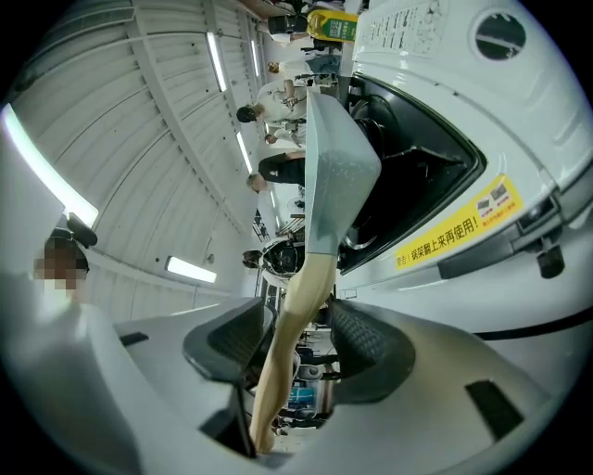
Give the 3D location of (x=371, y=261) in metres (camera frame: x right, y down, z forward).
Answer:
(0.073, 0.026, 0.127)

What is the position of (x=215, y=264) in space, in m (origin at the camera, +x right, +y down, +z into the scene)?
(-1.906, 0.708, 2.963)

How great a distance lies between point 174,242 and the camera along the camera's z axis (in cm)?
180.5

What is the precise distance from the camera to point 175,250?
182.2cm

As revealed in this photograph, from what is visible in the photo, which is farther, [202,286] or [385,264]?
[202,286]

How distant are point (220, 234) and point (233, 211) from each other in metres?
0.690

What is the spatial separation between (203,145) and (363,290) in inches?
129.65

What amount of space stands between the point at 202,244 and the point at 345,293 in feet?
9.628

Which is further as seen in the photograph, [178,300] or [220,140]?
[220,140]

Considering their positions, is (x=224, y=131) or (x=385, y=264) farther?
(x=224, y=131)

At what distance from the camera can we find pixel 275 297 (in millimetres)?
3220

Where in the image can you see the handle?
[295, 315]

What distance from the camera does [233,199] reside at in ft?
11.957

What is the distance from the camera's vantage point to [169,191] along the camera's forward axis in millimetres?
1613

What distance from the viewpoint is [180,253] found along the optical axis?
6.299 feet

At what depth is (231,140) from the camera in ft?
10.057

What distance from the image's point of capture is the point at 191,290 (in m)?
1.914

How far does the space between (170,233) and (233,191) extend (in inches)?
87.96
